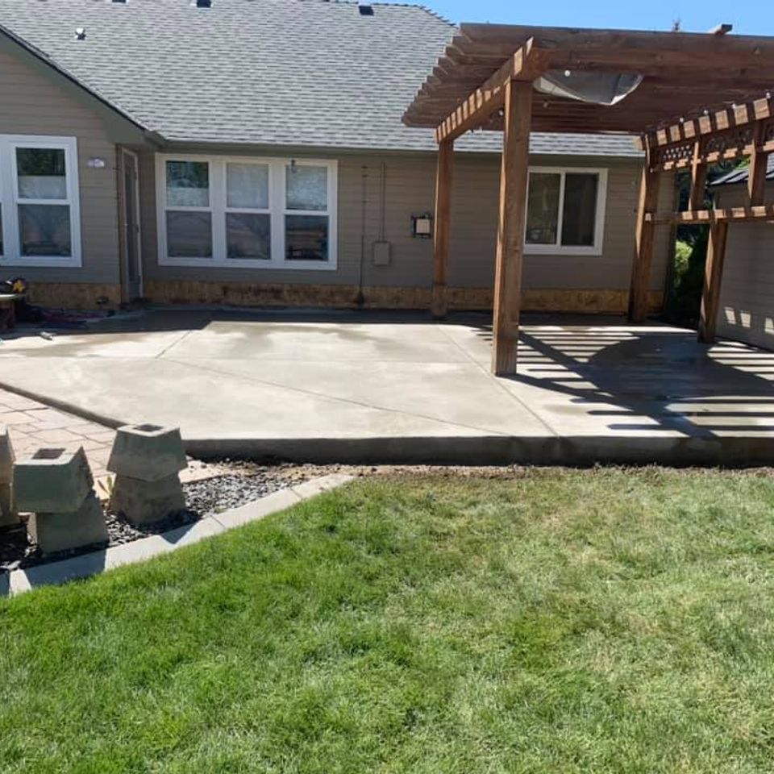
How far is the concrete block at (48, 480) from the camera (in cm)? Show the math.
Opposite edges: (12, 480), (93, 480)
True size: about 34.1 cm
Apparent size = 93 - 12 = 81 px
Focal length: about 750 px
Distance = focal length * true size / apparent size = 750 * 34.1 / 81 = 315.7 cm
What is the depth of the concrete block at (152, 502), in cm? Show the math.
Opposite edges: (109, 499), (185, 499)
True size: about 36.2 cm
Apparent size = 185 - 109 = 76 px
Distance = focal length * true size / apparent size = 750 * 36.2 / 76 = 357.2 cm
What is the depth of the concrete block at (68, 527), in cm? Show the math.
Opposite edges: (33, 542), (104, 516)
True size: about 32.9 cm
Apparent size = sqrt((104 - 33)^2 + (542 - 516)^2) = 76 px
Distance = focal length * true size / apparent size = 750 * 32.9 / 76 = 324.7 cm
